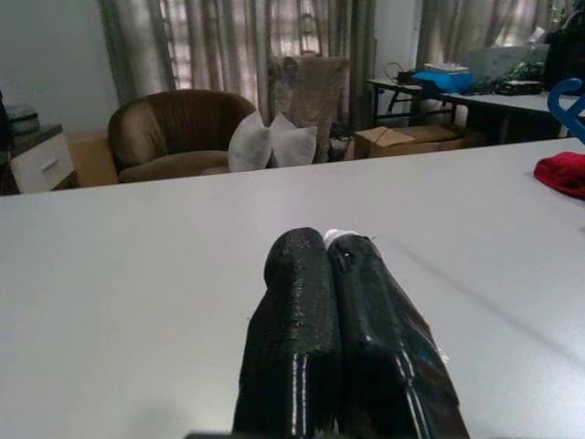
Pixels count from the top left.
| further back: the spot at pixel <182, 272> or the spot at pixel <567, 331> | the spot at pixel <182, 272> |
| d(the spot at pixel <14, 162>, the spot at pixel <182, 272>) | 1277 millimetres |
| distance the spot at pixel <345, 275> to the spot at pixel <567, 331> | 297 millimetres |
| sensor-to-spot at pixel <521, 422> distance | 220 millimetres |
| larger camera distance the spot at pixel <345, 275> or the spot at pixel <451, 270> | the spot at pixel <451, 270> |
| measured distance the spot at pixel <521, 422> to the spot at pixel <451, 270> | 163 millimetres |
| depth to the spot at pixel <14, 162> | 1280 millimetres |
